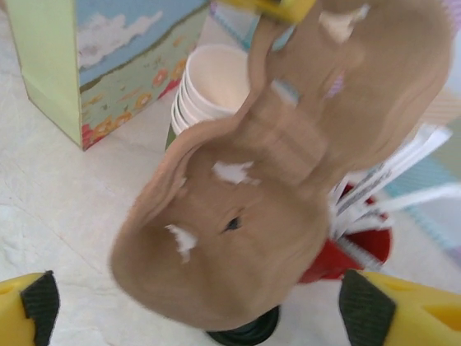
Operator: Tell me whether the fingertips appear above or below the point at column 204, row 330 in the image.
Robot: Above
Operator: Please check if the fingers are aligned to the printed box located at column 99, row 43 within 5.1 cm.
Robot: No
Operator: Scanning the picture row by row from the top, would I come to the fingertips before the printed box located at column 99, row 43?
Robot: No
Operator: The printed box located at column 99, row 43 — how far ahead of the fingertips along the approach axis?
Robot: 24.5 cm
